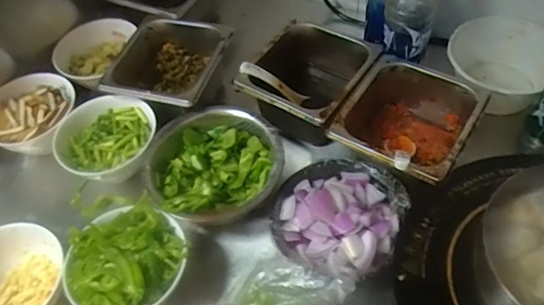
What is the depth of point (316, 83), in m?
0.73
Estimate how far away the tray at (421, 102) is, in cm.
70.0
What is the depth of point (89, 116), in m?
0.72
